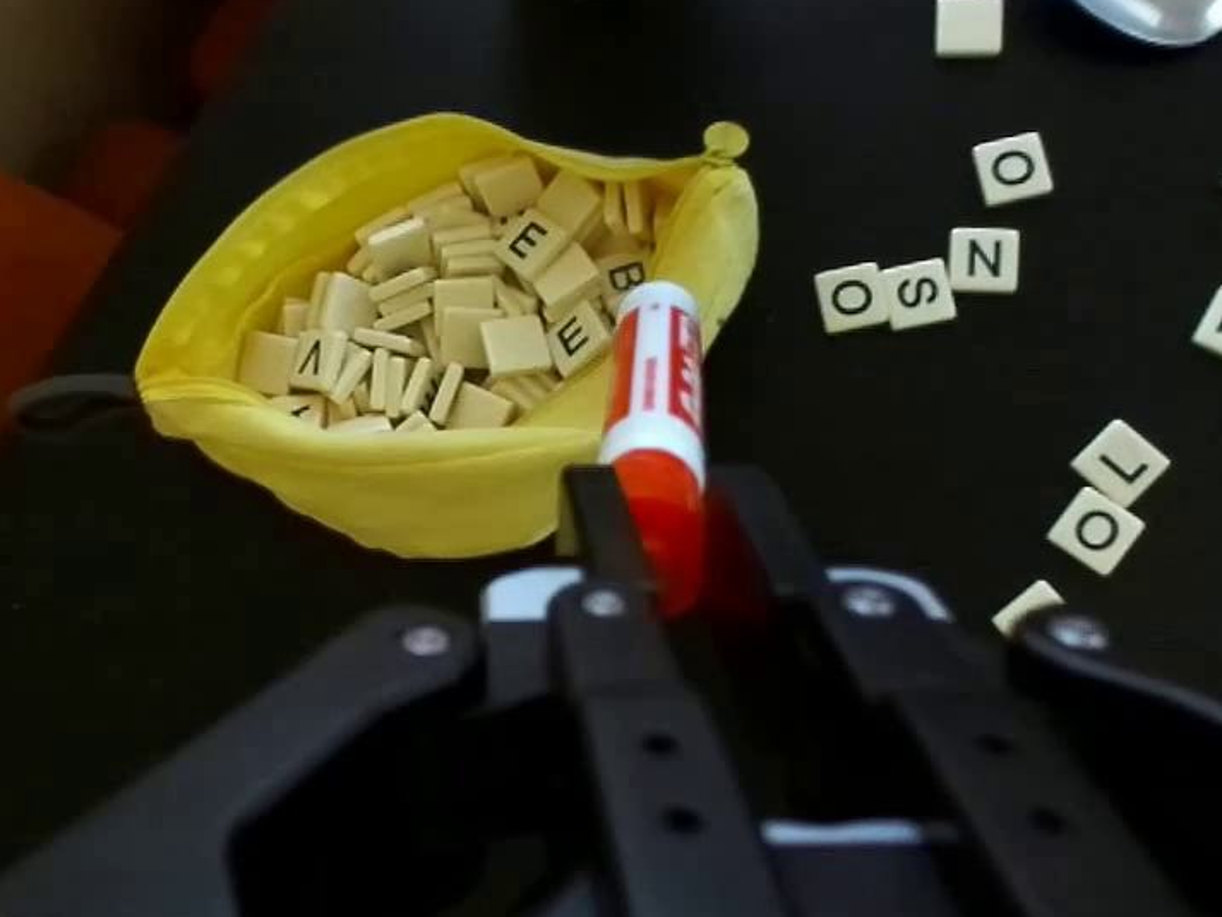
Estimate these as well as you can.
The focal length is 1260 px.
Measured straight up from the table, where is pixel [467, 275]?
2.0 centimeters
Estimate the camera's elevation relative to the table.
39.8 centimeters
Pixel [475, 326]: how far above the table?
2.4 centimeters
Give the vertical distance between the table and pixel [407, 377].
2.7 centimeters
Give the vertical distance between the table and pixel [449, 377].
2.8 centimeters
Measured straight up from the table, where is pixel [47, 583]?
0.0 centimeters
